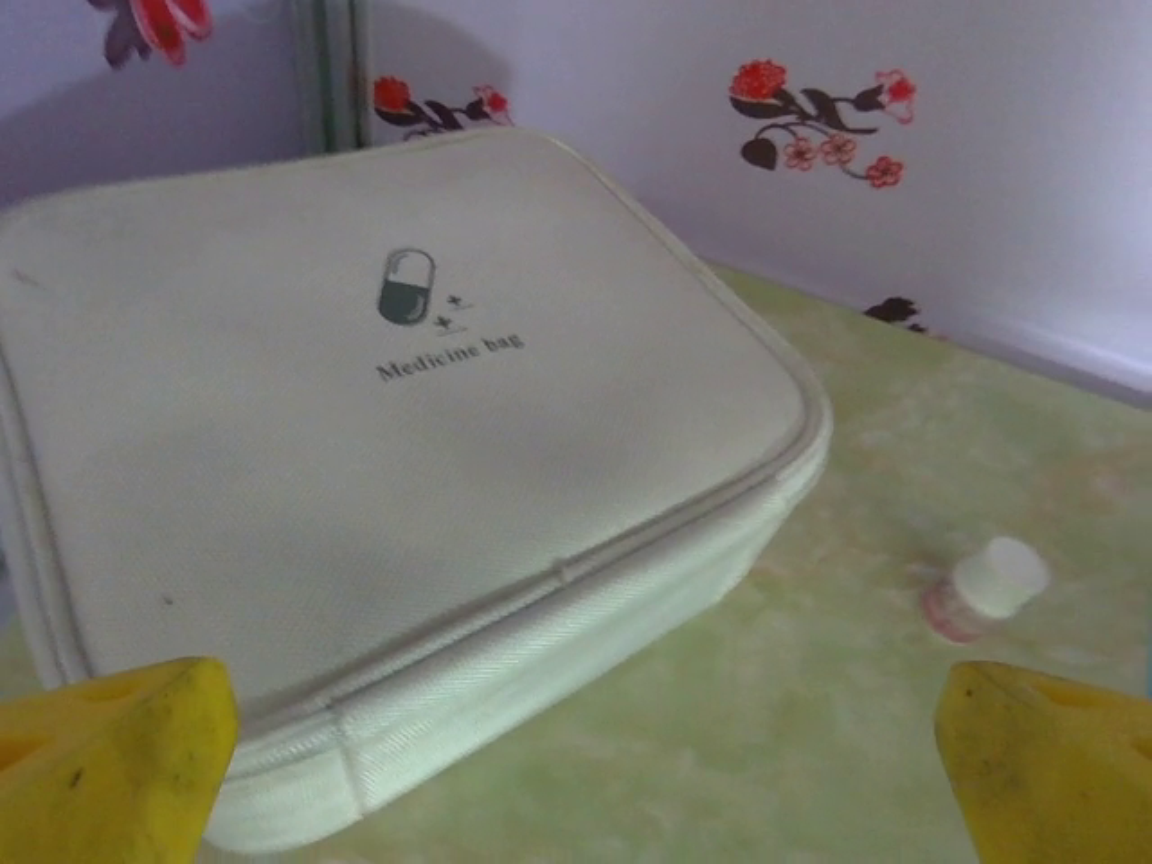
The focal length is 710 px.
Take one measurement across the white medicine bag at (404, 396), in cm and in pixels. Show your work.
Physical size ~ 24.3 cm
Edges: (368, 152), (458, 760)
Apparent size = sqrt((458 - 368)**2 + (760 - 152)**2) = 615 px
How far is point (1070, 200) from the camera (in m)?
0.402
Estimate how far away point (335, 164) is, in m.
0.294
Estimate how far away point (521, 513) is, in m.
0.204
